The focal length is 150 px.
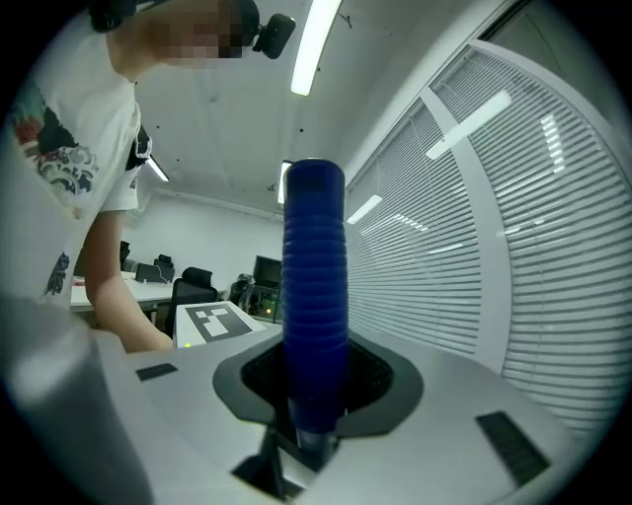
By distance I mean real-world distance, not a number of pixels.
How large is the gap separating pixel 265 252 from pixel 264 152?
255.8cm

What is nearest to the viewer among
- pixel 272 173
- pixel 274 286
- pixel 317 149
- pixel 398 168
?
pixel 398 168

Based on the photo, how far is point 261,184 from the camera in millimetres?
3677

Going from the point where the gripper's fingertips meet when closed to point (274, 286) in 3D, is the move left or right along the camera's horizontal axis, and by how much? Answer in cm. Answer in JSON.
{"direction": "left", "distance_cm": 130.8}

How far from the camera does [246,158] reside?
111.04 inches

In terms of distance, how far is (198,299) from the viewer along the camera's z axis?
4.292 feet

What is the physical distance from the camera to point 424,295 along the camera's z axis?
20.37 inches

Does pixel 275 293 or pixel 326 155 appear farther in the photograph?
pixel 275 293

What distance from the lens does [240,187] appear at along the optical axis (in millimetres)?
3798

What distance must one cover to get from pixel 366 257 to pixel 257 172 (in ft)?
11.607

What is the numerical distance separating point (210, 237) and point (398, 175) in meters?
4.501

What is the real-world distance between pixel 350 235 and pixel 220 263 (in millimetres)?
3781

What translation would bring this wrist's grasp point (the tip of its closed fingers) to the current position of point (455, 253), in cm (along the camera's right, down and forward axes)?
(49.6, -5.0, 31.5)

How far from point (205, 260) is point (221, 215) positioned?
1.356m

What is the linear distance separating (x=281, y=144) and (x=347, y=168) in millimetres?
1630

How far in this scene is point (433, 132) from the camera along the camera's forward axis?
53.7cm

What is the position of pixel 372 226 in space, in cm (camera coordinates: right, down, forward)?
(38.7, -19.3, 102.3)

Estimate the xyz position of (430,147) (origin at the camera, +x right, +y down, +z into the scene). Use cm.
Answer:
(57.5, -54.8, 56.5)

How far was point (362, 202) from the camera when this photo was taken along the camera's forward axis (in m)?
1.247

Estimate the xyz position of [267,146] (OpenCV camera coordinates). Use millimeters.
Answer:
(-1052, -2176, 2557)

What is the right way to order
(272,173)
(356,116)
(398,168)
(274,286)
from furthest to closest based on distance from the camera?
(274,286) → (272,173) → (356,116) → (398,168)

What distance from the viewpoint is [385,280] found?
773 mm

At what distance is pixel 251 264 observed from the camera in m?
3.913

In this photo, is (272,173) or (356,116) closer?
(356,116)

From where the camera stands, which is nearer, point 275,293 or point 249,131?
point 249,131

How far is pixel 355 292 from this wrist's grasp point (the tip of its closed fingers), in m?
1.010

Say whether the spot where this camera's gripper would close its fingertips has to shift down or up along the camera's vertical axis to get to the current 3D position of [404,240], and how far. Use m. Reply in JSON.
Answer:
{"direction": "up", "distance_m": 0.119}
